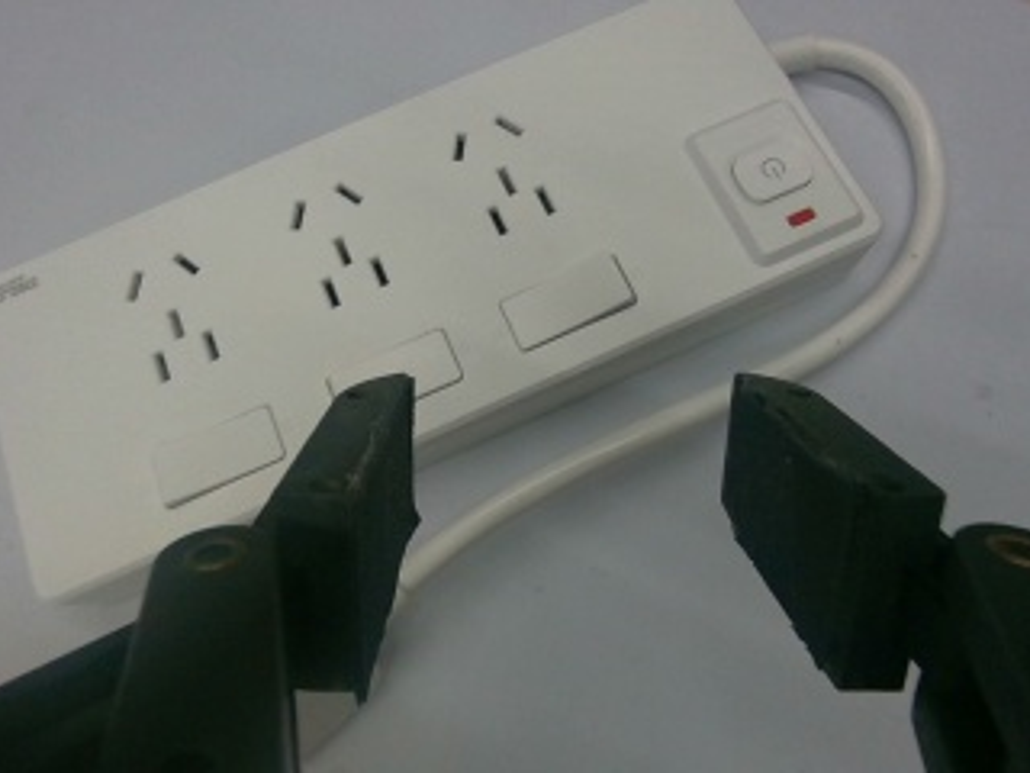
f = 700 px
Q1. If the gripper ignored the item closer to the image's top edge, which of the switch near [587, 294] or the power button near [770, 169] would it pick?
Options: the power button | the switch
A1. the switch

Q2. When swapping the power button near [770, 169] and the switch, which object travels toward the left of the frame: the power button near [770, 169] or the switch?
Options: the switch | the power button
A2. the power button

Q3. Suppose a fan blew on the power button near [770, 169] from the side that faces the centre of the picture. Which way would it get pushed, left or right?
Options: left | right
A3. right

